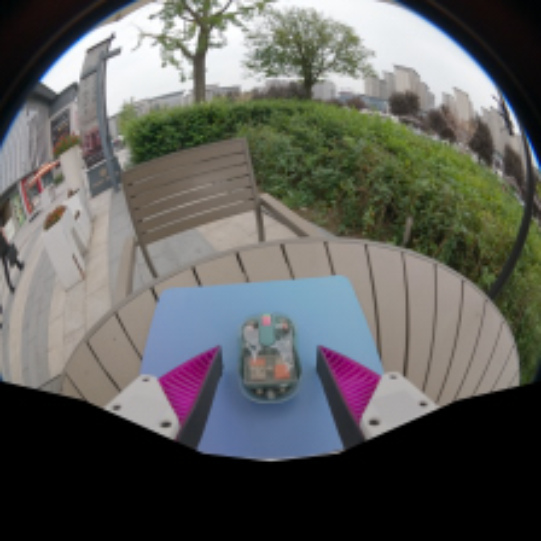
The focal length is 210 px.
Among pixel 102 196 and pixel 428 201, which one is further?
pixel 102 196

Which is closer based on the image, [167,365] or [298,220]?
[167,365]

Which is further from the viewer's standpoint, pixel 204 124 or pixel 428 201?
pixel 204 124

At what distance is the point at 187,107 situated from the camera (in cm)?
217.3

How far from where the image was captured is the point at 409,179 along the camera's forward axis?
1.225 meters

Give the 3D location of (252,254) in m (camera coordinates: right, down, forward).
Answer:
(-0.028, -0.023, 0.327)

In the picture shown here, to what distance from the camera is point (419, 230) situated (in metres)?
1.186

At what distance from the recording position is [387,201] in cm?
135.8

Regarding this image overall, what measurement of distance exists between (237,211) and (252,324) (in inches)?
24.68

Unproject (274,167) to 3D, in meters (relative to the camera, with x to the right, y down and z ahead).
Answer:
(0.034, -1.023, 1.955)

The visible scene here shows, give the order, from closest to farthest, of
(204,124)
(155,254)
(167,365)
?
(167,365) < (155,254) < (204,124)

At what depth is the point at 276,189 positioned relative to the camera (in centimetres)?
197.0

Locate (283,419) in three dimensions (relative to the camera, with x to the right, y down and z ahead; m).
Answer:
(0.012, 0.136, 0.156)

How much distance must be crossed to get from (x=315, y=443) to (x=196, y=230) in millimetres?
1802

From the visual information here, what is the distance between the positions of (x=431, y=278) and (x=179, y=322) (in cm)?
37.9

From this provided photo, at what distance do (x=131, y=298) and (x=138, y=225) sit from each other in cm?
47.4

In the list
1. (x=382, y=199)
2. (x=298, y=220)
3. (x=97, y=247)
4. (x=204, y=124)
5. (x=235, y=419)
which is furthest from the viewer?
(x=204, y=124)

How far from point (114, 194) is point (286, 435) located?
444.1 cm

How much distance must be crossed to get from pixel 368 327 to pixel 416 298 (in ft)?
0.340

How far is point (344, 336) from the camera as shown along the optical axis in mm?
215

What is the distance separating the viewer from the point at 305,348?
0.209 metres

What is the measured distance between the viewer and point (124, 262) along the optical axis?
53.4 centimetres

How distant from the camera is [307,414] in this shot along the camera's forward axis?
0.519ft
